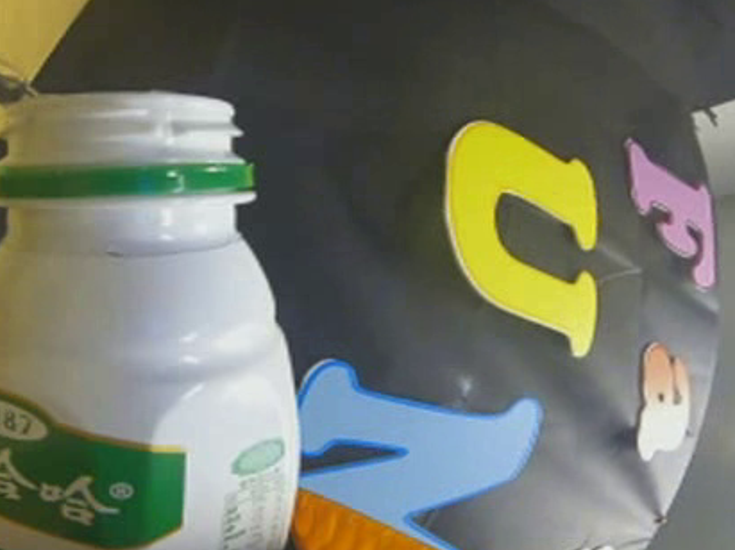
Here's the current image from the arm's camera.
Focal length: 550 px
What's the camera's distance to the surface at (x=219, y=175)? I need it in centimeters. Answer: 7.8
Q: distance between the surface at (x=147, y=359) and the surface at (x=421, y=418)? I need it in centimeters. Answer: 53.9
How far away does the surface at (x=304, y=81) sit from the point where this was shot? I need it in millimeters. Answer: 534
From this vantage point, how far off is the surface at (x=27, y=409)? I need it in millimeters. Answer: 62
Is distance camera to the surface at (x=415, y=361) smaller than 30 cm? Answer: No.
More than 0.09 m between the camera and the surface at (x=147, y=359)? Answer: No.
